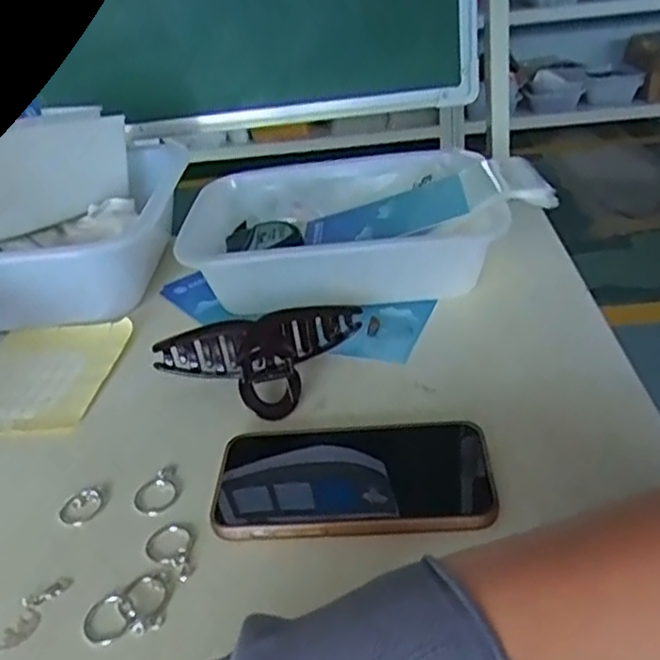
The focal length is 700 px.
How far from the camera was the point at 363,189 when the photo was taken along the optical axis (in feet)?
2.168

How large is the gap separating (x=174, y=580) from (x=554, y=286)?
348 mm

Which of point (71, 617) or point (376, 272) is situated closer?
point (71, 617)

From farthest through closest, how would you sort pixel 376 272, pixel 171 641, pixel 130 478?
1. pixel 376 272
2. pixel 130 478
3. pixel 171 641

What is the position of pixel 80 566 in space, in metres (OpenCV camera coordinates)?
(-0.128, 0.121, 0.359)

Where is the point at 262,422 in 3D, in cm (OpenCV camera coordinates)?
(-4.2, 5.8, 43.8)

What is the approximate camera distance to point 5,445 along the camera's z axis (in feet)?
1.482

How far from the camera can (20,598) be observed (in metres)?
0.346

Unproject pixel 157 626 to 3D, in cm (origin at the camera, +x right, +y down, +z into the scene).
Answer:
(-8.0, 13.7, 32.4)

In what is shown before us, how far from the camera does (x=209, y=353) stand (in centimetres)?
48.4

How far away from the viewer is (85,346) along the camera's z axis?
1.788 feet

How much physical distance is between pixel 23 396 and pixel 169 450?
14.7 cm

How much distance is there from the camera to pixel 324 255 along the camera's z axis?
50.2cm

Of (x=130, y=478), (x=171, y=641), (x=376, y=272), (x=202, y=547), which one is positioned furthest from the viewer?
(x=376, y=272)

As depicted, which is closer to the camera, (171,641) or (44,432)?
(171,641)

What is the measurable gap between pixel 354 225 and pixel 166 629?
1.172ft

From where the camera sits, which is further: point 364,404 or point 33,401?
point 33,401

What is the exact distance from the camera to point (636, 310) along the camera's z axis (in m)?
2.109

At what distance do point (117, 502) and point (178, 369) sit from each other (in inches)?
4.56

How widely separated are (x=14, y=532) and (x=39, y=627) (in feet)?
0.241

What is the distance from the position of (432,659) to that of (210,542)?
0.620 ft

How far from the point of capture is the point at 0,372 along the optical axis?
0.535m

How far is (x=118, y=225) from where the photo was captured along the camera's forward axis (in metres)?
0.620
